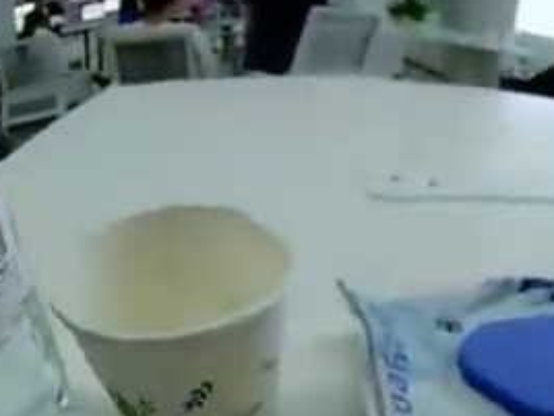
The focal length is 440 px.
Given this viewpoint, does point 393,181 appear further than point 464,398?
Yes

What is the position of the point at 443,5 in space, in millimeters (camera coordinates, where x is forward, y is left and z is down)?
(5267, -2076, -2850)

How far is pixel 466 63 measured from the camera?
3.07 m

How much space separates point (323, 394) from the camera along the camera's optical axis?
0.577ft

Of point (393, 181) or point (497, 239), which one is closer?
point (497, 239)

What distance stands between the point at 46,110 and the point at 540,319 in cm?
274.3

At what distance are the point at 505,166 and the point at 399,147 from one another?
11.9 centimetres

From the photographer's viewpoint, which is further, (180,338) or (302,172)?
(302,172)

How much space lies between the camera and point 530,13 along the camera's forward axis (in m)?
3.49

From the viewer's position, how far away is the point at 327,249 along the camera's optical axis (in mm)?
281

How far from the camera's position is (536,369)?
6.21 inches

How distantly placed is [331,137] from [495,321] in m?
0.34

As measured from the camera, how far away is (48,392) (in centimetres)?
14.6

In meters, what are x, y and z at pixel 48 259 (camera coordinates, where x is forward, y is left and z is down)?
(0.286, 0.168, 0.030)

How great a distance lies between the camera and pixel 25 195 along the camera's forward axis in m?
0.40

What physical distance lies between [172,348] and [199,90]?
0.75 m

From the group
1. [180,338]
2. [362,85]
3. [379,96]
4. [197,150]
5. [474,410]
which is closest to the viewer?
[180,338]

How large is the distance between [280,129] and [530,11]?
4.22 metres

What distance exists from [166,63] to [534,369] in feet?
6.92

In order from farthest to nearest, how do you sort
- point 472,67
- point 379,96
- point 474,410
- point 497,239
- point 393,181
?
point 472,67
point 379,96
point 393,181
point 497,239
point 474,410

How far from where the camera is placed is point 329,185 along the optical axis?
1.232ft

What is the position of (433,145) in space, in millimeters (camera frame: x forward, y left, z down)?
(480, -176, -74)

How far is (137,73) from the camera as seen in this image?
6.717 feet
